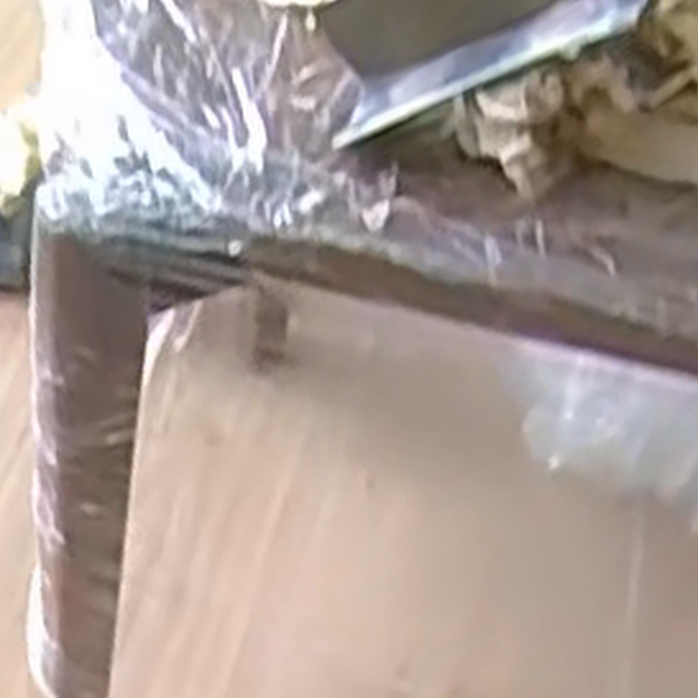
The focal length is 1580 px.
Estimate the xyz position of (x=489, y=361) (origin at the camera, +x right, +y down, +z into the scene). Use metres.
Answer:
(0.098, 0.010, 1.141)

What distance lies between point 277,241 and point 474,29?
111 millimetres

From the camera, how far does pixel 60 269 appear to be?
1.939ft

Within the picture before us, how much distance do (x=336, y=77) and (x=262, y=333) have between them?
0.501 m

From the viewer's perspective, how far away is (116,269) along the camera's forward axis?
1.903 ft

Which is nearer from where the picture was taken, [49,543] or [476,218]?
[476,218]

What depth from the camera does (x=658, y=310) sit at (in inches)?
21.44

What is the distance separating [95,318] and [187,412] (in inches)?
19.12

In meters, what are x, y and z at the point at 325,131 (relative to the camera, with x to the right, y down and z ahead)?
(-0.009, -0.080, 0.597)

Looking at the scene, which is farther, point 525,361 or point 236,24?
point 525,361

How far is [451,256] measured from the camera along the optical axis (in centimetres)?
55.2

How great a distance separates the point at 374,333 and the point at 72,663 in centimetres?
44.1

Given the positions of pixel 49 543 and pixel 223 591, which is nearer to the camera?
pixel 49 543

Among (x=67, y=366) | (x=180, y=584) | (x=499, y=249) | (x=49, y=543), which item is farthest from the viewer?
(x=180, y=584)

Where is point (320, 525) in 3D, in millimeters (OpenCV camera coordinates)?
(-19, 118, 1063)

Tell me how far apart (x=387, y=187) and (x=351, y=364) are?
565mm

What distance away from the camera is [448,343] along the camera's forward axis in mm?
1142

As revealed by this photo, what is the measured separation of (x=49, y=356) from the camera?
0.620m

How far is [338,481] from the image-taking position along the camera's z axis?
1.099 metres

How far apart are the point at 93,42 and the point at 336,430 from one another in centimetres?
53.4

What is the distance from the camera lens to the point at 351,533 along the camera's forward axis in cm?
106.6

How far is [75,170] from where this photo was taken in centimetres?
58.9

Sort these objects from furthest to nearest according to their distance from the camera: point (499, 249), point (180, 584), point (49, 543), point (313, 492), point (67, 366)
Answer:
point (313, 492) > point (180, 584) > point (49, 543) > point (67, 366) > point (499, 249)
